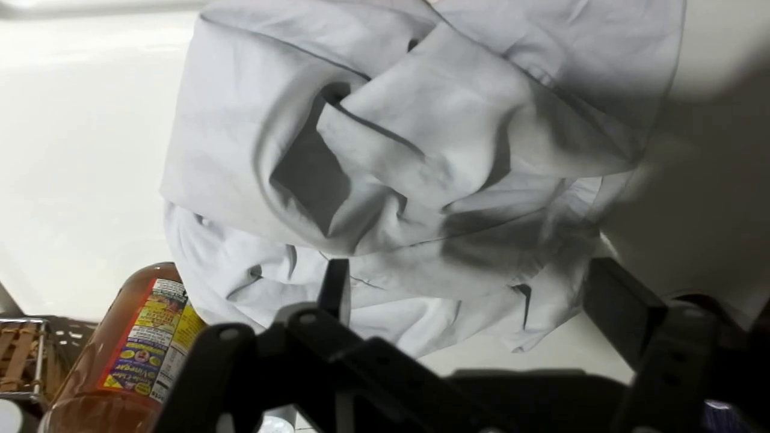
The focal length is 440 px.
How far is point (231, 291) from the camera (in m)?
0.299
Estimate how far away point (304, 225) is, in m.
0.239
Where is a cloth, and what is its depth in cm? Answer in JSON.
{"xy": [410, 133], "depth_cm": 22.5}
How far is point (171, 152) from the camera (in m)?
0.237
